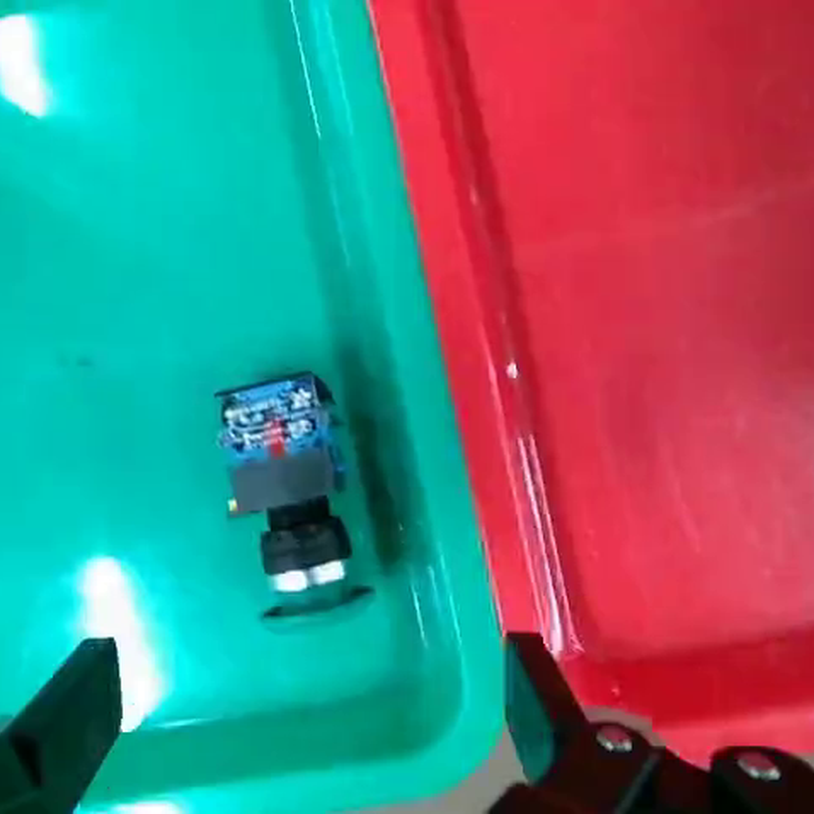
> Work out how the tool tip must move in its own frame to touch the red tray at (653,179). In centimetres, please.
right: 11.1, up: 12.5 and forward: 8.6
